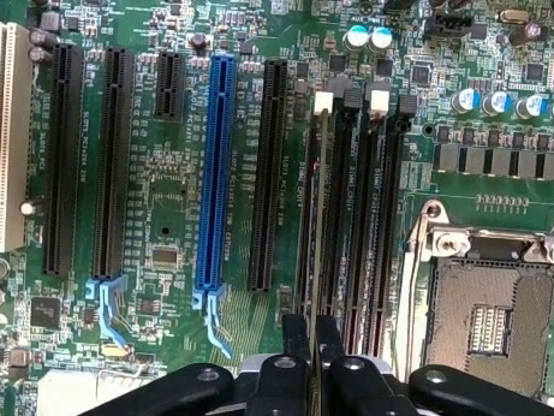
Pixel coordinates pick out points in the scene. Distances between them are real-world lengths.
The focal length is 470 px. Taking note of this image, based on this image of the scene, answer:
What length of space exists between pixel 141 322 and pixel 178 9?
128 millimetres

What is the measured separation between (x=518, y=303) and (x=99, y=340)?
17.3 centimetres

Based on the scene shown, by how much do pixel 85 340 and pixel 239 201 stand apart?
8.6 centimetres

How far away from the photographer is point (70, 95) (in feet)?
0.59

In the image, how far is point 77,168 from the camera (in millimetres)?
188

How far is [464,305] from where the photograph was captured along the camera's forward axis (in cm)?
19.4

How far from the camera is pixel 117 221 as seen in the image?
0.607 ft

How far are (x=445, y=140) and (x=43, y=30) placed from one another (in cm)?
16.4

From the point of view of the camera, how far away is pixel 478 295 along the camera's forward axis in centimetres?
19.4

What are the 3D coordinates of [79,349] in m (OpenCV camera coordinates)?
(-0.082, 0.058, 0.196)

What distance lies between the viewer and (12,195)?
17.9 centimetres

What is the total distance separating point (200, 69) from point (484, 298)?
5.83 inches

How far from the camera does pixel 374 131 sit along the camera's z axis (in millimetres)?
184

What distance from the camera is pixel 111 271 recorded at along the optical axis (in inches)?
7.21

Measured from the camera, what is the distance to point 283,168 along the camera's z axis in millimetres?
190

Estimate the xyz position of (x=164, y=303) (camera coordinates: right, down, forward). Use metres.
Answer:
(-0.046, 0.039, 0.194)

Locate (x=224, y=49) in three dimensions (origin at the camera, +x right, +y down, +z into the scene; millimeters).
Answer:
(-21, -63, 187)

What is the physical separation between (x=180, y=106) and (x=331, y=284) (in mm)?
93
